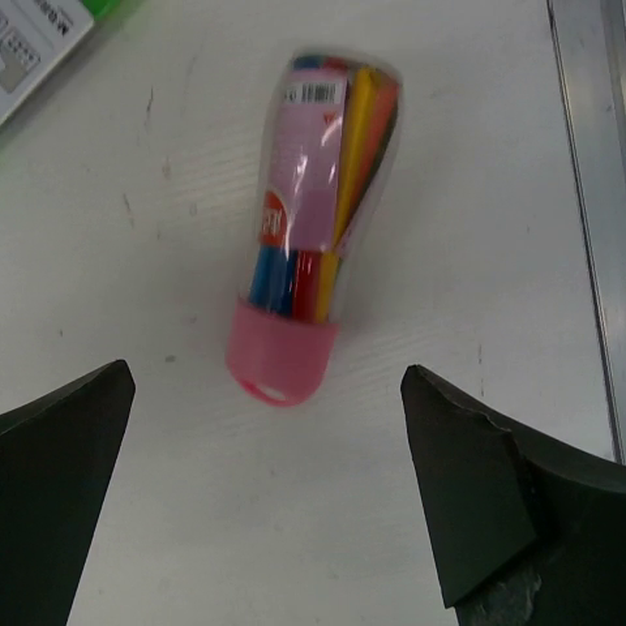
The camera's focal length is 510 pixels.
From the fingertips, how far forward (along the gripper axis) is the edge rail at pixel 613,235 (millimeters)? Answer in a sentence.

In the pointing direction, the distance still to close between the jaws and the edge rail at pixel 613,235 is 90 mm.

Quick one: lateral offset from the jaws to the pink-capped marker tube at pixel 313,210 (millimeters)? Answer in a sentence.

To be in line with the pink-capped marker tube at pixel 313,210, the fingertips should slide 15 mm to the right.

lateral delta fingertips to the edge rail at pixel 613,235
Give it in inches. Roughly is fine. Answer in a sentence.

Measured left/right from the fingertips, the edge rail at pixel 613,235 sits 6 in to the right.

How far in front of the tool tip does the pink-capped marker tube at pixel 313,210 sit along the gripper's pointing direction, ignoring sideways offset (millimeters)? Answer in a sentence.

The fingertips would draw even with the pink-capped marker tube at pixel 313,210 after a forward move of 61 mm.

